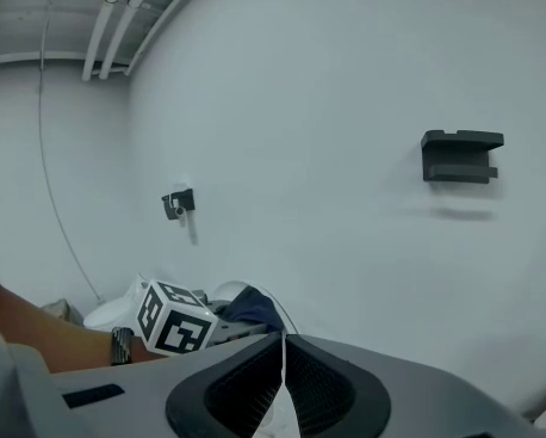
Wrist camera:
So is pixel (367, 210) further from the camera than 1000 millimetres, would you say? No
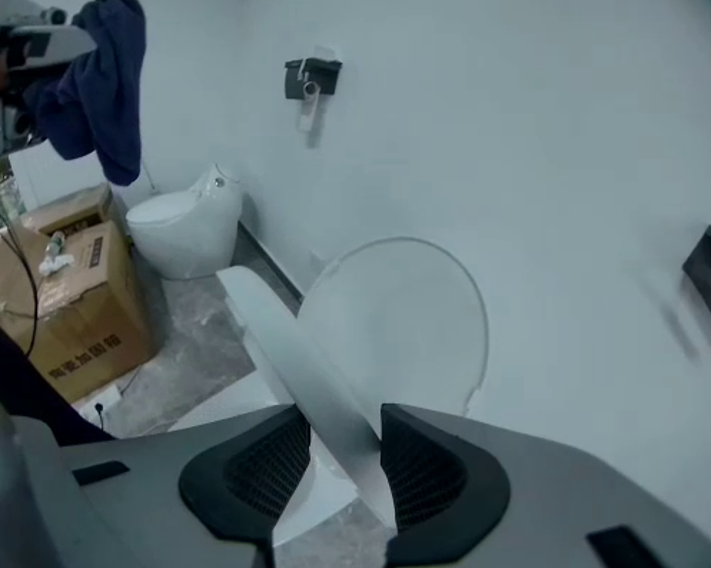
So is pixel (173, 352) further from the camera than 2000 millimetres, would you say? No
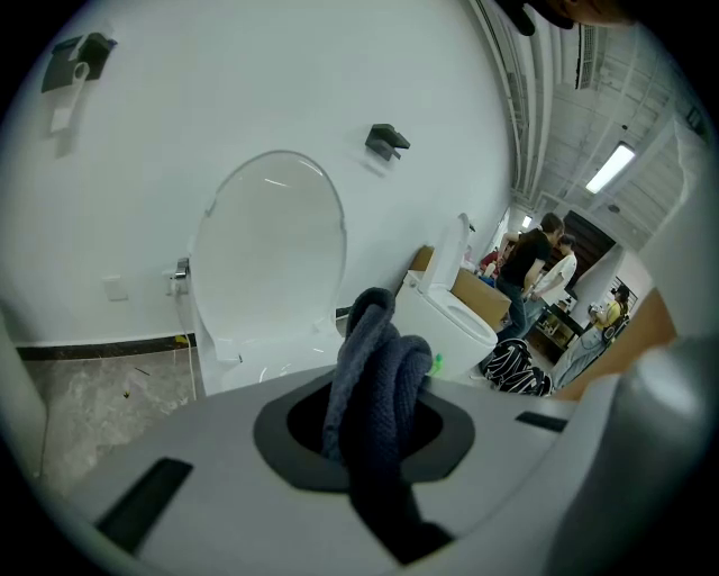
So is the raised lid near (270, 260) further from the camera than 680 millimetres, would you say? No
